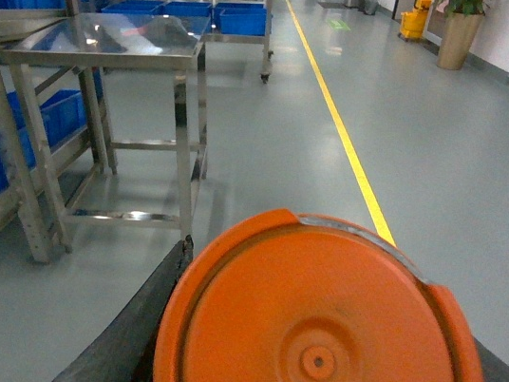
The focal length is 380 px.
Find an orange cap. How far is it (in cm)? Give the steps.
Position in the image: (314, 309)
Endpoints: (171, 296), (453, 296)
Size in pixels = 453 − 171 = 282 px
Actual size ≈ 5.1 cm
Depth = focal length × actual size ÷ size in pixels = 380 × 5.1 ÷ 282 = 6.9 cm
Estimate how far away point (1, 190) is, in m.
1.234
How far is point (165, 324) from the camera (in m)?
0.067
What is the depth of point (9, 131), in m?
1.141
